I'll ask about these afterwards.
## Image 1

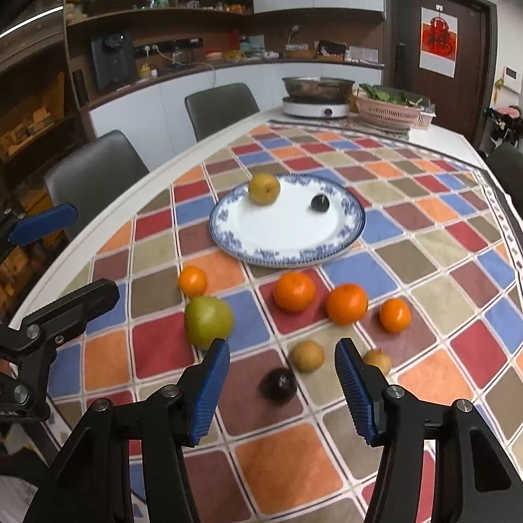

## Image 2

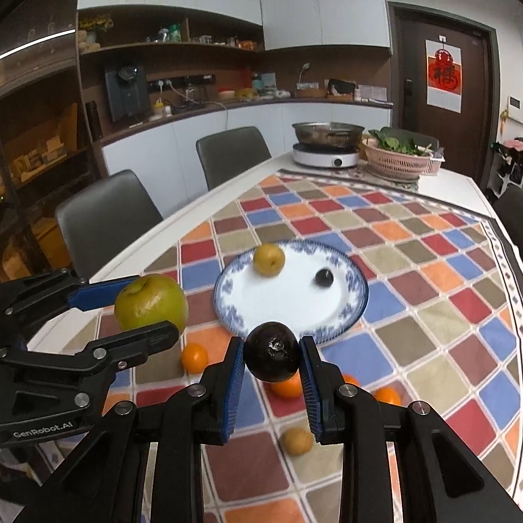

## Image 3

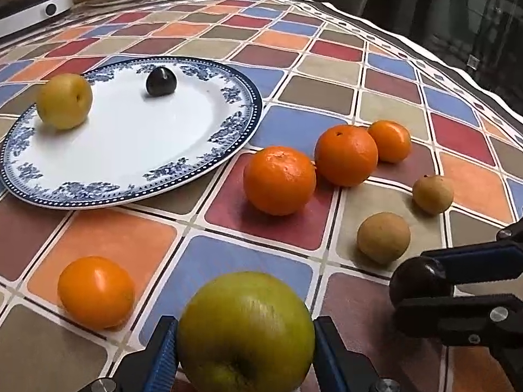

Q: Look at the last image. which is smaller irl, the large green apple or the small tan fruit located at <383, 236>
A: The small tan fruit
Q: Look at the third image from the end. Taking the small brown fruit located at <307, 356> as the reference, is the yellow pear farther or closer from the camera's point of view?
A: Farther
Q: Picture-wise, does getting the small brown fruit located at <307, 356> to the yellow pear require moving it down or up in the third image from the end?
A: Up
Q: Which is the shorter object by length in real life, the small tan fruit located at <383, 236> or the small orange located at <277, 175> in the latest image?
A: The small tan fruit
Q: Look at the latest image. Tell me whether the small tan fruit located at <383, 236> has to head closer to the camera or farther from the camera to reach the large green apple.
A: Closer
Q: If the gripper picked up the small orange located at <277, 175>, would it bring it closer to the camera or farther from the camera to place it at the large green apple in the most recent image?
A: Closer
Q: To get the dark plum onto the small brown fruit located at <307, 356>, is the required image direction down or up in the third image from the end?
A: Down
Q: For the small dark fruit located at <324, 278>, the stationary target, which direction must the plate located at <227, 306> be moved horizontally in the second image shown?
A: Right
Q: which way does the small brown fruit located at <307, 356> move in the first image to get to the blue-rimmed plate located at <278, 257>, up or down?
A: Up
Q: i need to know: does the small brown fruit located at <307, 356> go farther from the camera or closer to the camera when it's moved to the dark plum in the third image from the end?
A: Farther
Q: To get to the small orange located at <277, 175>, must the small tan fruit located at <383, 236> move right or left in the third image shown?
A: Left
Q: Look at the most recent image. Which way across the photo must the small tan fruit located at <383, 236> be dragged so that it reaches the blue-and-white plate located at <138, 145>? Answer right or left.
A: Left
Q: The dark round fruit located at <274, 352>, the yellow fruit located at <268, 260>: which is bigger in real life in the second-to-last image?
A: The yellow fruit
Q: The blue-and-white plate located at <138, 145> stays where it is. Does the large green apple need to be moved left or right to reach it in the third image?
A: Left
